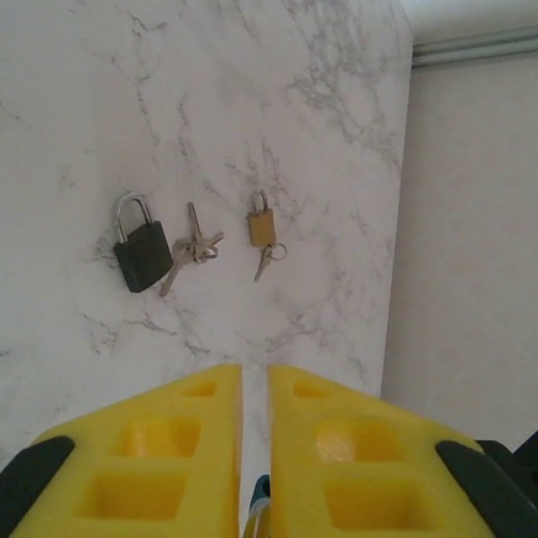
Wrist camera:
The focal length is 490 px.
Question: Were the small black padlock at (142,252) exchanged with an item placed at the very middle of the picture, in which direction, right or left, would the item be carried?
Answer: left

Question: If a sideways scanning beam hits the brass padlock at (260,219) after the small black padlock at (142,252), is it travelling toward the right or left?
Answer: right

